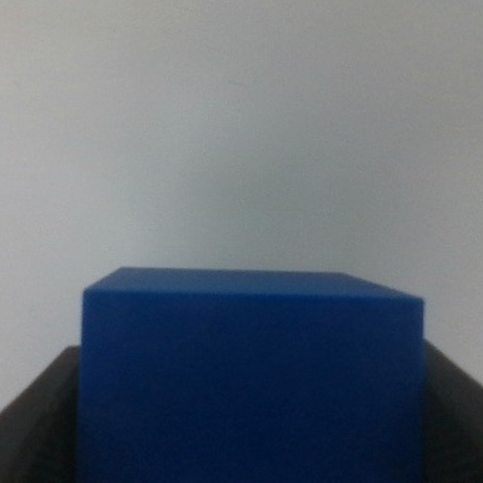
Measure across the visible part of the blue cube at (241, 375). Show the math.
True size ≈ 5.3 cm
Edges: (80, 375), (422, 375)
Size in pixels = 422 − 80 = 342 px
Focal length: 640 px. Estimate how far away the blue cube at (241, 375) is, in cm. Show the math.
Distance = focal length × true size ÷ size in pixels = 640 × 5.3 ÷ 342 = 9.9 cm
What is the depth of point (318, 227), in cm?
18.3
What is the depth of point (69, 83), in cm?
17.8
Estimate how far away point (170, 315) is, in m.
0.103
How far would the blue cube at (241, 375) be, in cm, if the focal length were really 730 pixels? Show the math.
Distance = focal length × true size ÷ size in pixels = 730 × 5.3 ÷ 342 = 11.3 cm
